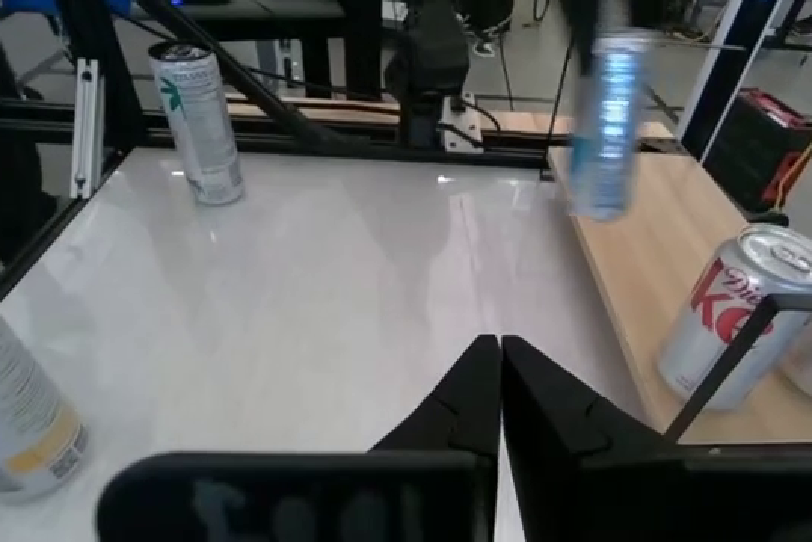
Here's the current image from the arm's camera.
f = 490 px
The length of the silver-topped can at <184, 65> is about 16 centimeters.
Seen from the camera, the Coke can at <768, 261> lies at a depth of 28 centimeters.
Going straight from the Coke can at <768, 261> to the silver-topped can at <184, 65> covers 48 centimeters.
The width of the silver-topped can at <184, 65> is 6 centimeters.
